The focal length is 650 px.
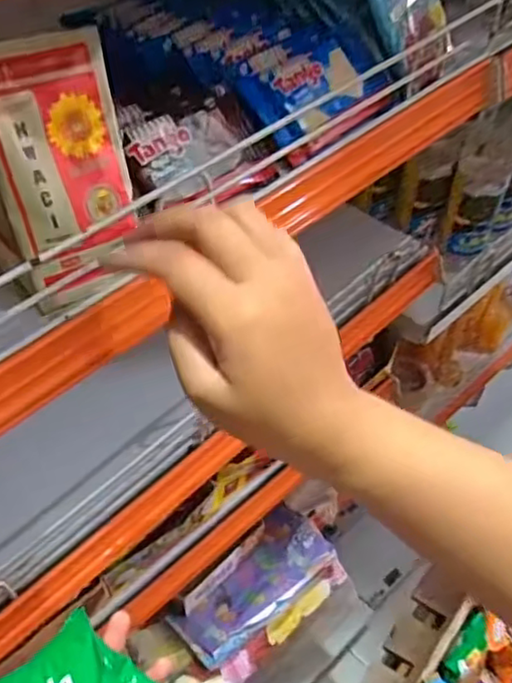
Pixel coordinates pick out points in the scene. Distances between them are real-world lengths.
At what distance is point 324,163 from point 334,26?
110 mm

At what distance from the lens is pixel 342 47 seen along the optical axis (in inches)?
19.59

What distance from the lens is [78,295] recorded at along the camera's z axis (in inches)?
14.31

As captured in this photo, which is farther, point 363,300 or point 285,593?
point 285,593

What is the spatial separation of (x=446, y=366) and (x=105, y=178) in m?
0.94

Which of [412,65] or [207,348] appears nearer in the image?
[207,348]

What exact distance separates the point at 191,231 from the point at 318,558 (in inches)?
27.95

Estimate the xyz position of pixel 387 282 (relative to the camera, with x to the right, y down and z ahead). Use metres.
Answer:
(0.130, -0.056, 0.670)

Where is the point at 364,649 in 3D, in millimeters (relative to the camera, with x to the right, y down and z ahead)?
(217, 612, 1237)

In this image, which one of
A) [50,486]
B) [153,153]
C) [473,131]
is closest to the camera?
[153,153]

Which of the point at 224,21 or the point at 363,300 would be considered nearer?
the point at 224,21

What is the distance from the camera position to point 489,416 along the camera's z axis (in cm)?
156.7

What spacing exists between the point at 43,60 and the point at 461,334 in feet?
3.27

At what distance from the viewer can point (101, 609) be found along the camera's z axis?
62.9cm

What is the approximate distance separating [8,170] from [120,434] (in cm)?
27.2

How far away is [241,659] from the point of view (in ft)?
2.71

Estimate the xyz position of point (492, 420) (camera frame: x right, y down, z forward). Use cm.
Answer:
(55.7, 19.2, 157.0)

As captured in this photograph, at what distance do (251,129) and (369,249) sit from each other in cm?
33.7

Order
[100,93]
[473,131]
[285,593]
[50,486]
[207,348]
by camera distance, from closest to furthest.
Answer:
1. [207,348]
2. [100,93]
3. [50,486]
4. [473,131]
5. [285,593]

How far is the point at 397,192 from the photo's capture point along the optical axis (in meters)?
0.83

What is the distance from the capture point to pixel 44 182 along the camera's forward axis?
35.1 centimetres

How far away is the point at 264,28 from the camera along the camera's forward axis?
506 millimetres

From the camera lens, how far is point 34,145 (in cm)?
34.8
